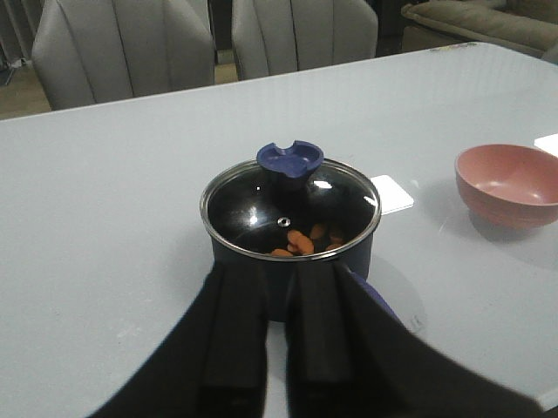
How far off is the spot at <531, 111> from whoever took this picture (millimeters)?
765

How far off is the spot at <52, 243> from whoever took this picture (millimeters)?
510

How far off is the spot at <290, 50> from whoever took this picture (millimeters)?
1418

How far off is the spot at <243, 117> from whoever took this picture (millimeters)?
795

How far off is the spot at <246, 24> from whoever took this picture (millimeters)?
1271

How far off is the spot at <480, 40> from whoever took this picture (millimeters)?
1589

